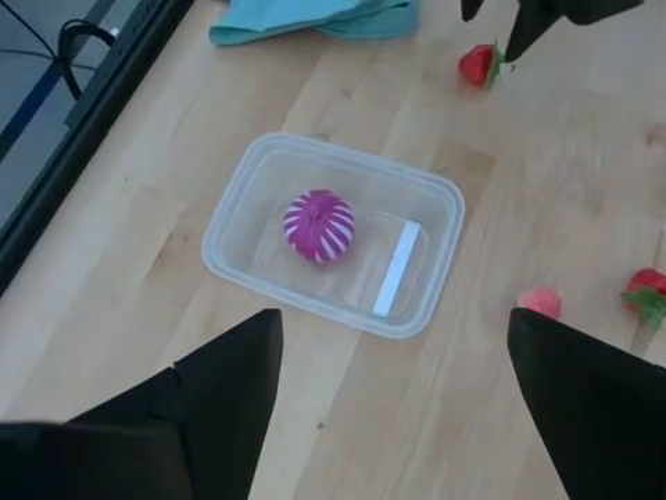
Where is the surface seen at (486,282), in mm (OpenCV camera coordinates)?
(121, 26, 345)

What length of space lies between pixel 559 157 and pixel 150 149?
368 millimetres

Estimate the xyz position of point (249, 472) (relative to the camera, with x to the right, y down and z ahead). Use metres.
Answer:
(-0.016, 0.042, 0.085)

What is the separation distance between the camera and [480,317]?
13.29 inches

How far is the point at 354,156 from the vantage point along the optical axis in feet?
1.100

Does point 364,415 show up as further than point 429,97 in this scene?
No

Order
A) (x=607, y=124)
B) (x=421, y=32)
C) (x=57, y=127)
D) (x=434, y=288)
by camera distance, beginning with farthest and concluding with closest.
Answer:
(x=57, y=127) > (x=421, y=32) > (x=607, y=124) > (x=434, y=288)

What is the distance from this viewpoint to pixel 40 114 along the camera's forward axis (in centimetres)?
162.9

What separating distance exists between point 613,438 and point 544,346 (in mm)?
22

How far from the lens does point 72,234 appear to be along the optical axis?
413 millimetres

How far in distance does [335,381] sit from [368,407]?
31 mm

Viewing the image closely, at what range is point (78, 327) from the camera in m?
0.384

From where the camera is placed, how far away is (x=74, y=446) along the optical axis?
41 mm

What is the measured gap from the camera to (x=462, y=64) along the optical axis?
39.9 centimetres

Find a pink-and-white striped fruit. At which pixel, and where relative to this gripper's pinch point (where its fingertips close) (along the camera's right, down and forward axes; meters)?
(321, 227), offset (-0.025, -0.037, 0.224)

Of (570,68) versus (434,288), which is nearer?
(434,288)

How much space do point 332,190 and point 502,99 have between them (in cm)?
17.5

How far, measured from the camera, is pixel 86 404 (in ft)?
1.187
